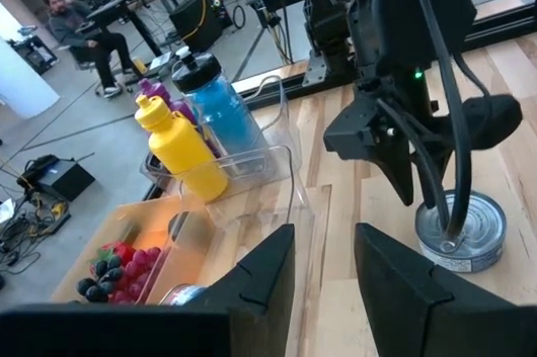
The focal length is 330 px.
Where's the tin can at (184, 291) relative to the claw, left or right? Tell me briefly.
Looks like left.
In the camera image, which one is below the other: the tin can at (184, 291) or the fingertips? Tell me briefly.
In the camera image, the tin can at (184, 291) is below the fingertips.
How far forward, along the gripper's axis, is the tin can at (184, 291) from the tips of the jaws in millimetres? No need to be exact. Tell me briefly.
181 mm ahead.
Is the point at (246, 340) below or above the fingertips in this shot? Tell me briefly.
The point at (246, 340) appears below the fingertips in the shot.
